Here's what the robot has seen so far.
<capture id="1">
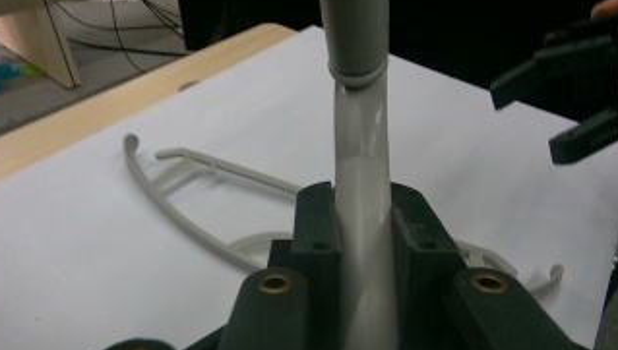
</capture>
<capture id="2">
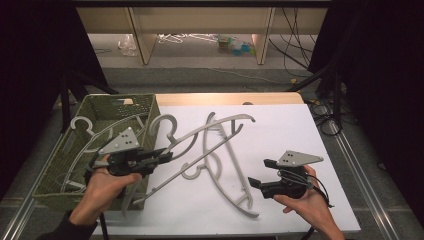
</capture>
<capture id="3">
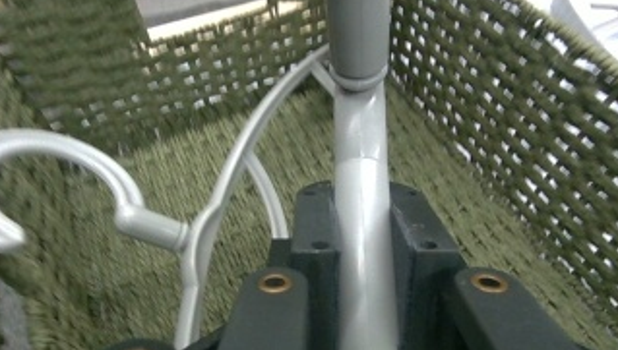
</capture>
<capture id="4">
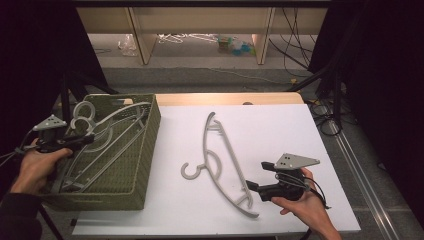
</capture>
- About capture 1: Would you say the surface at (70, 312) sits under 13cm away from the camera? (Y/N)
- N.
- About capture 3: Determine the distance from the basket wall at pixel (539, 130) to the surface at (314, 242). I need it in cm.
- About 19.1cm.
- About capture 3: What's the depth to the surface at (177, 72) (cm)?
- It's about 29.0cm away.
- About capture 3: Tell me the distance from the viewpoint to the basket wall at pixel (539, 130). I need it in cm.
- Looks like 22.2cm.
